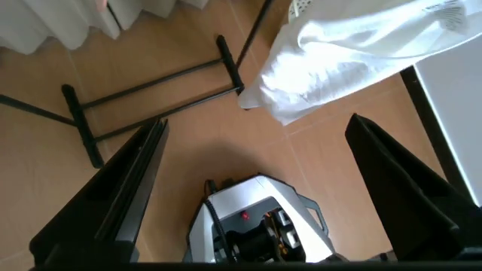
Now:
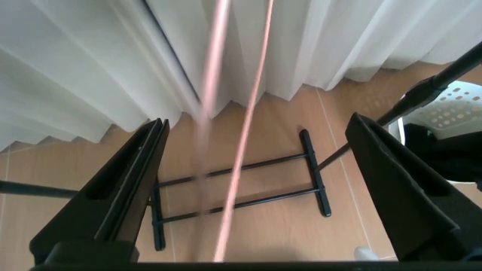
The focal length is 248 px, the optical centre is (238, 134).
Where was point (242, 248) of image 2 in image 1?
[180, 148]
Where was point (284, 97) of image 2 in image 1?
[197, 5]
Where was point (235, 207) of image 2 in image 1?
[167, 114]
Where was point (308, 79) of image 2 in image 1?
out of view
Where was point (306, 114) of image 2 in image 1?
[219, 21]
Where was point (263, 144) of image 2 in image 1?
[183, 53]
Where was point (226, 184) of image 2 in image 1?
[154, 95]
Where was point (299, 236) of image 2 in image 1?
[227, 130]
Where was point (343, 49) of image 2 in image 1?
out of view
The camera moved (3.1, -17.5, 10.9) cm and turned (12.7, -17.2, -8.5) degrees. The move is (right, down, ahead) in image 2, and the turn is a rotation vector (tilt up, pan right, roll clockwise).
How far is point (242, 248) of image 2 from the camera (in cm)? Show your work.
Match in image 1: (180, 148)
Lens distortion: small
With the camera's turn undone = (180, 148) rotated by (-12.7, 17.2, 8.5) degrees = (249, 200)
Shift in y = 200 − 248 = -48 px
Pixels from centre = 200 − 134 = 66 px
Depth = (focal length × move down − pixels from centre × move ahead) ÷ shift = (248 × (-17.5) − 66 × 10.9) ÷ (-48) = (-4340 − 719.4) ÷ (-48) = -5059.4 ÷ (-48) = 105.4 cm
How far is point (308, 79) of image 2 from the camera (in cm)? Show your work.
Match in image 1: out of view, so can't triangulate
Depth by eye ≈ 120.1 cm
